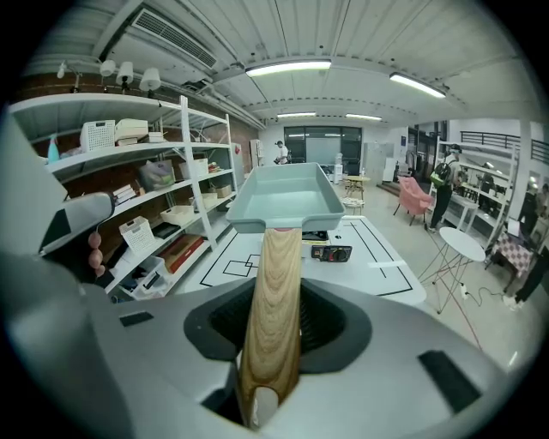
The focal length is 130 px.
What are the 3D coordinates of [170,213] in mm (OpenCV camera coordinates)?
(-1294, -23, 1278)

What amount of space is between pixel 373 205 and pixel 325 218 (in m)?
3.75

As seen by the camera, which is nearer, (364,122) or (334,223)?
(334,223)

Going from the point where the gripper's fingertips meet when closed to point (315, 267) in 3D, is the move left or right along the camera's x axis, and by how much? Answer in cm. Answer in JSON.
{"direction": "right", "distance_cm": 13.5}

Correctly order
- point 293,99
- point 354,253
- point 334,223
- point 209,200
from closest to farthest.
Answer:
point 334,223 < point 354,253 < point 209,200 < point 293,99

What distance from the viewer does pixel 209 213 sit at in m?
2.52

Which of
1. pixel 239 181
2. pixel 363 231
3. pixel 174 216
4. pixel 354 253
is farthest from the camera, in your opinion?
pixel 239 181

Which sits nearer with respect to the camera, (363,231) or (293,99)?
(363,231)

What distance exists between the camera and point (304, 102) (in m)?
3.09

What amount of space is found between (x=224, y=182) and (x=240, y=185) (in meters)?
0.38

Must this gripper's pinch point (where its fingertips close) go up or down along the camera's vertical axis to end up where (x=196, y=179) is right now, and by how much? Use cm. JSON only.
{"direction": "up", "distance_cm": 48.4}

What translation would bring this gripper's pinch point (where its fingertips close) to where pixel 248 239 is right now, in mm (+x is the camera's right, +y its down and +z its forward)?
(-139, 62, 501)

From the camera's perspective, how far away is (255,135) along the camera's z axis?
5.05 m

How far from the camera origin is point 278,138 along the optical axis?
5.03m

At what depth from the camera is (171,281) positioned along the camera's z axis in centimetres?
99.2

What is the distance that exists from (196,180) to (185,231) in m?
0.98

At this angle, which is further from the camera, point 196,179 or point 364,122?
point 364,122

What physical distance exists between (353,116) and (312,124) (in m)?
1.80

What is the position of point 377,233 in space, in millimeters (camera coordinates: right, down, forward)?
(510, 92, 567)

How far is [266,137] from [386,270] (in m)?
6.03

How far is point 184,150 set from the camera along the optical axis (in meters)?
1.15

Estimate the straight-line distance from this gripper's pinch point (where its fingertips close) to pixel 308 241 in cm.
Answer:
35.4

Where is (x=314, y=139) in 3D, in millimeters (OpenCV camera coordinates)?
(1476, -3175, 4803)

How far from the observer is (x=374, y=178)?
15.182 ft

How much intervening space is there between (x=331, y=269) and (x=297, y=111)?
17.528 feet

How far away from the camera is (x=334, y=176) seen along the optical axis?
201.04 inches

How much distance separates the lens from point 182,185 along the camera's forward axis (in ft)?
3.85
